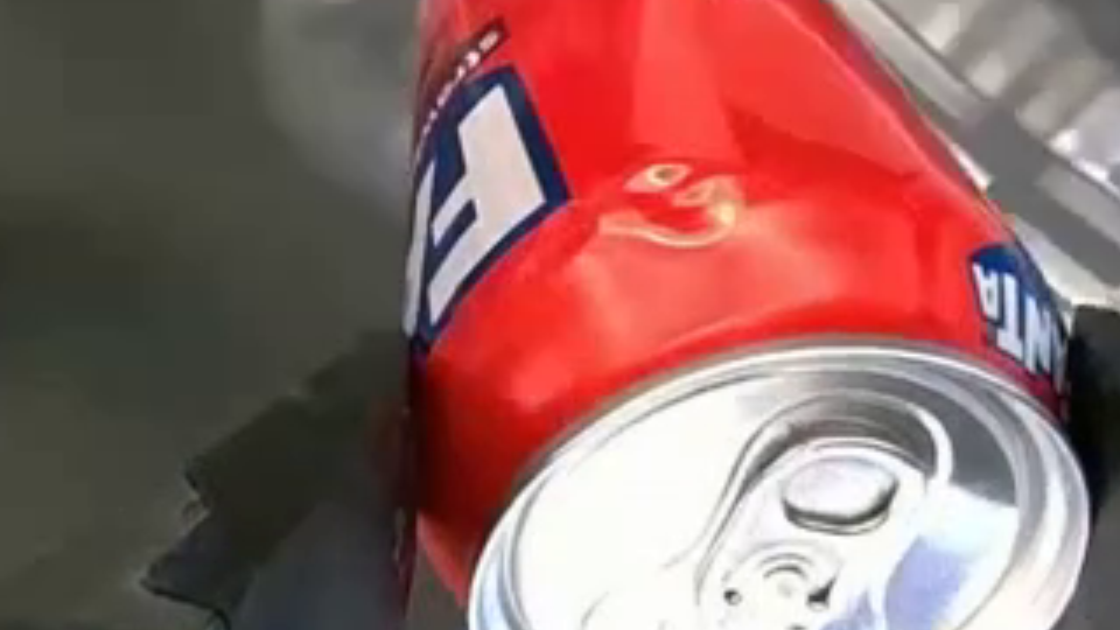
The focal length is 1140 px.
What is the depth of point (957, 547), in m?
0.100
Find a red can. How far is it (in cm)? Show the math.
Position in the image: (670, 113)
Endpoints: (407, 325), (1054, 297)
Size in the image = √((1054 − 407)² + (325 − 297)²) = 648 px
Physical size ≈ 6.0 cm
Depth = focal length × physical size ÷ size in the image = 1140 × 6.0 ÷ 648 = 10.6 cm
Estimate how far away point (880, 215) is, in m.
0.096
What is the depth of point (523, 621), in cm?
9.9
